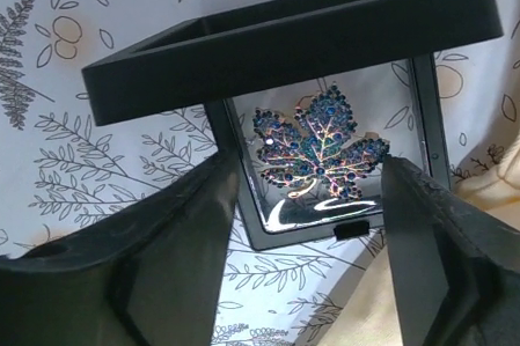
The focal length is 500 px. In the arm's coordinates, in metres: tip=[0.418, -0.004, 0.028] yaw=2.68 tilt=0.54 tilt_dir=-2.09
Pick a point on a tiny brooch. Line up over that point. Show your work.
Tiny brooch: pixel (302, 152)
Spot straight below the gripper: (306, 163)
Gap right in the image ≈ -0.001 m
Gap up in the image ≈ 0.004 m
Image right, in the arm's axes = (cos(yaw), sin(yaw)) = (cos(2.68), sin(2.68)) = (-0.895, 0.445)
Image up, in the arm's axes = (-sin(yaw), cos(yaw)) = (-0.445, -0.895)
Move = gap right · image right + gap up · image up = -0.001 · (-0.895, 0.445) + 0.004 · (-0.445, -0.895) = (-0.001, -0.004) m
Target = tip + move = (0.418, -0.004) + (-0.001, -0.004) = (0.417, -0.008) m
Length of the move = √((-0.001)² + (-0.004)²) = 0.004 m
Already lined up (within 0.02 m)? 0.004 < 0.02, so yes
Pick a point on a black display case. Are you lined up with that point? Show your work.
Black display case: pixel (279, 63)
Spot straight below the gripper: (306, 163)
Gap right in the image ≈ -0.005 m
Gap up in the image ≈ 0.047 m
Image right, in the arm's axes = (cos(yaw), sin(yaw)) = (cos(2.68), sin(2.68)) = (-0.895, 0.445)
Image up, in the arm's axes = (-sin(yaw), cos(yaw)) = (-0.445, -0.895)
Move = gap right · image right + gap up · image up = -0.005 · (-0.895, 0.445) + 0.047 · (-0.445, -0.895) = (-0.016, -0.044) m
Target = tip + move = (0.418, -0.004) + (-0.016, -0.044) = (0.402, -0.048) m
Length of the move = √((-0.016)² + (-0.044)²) = 0.047 m
Lined up (within 0.02 m)? 0.047 ≥ 0.02, so no
